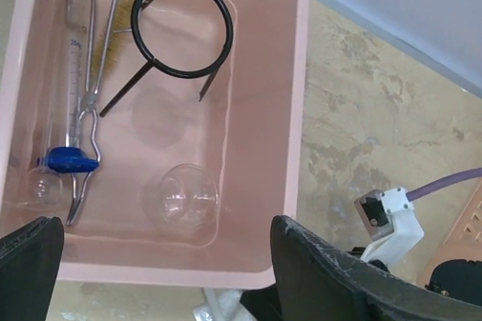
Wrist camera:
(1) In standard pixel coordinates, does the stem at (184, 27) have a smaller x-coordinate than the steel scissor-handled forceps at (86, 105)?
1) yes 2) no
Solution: 2)
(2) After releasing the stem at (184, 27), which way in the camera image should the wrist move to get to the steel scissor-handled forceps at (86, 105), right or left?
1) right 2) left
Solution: 2)
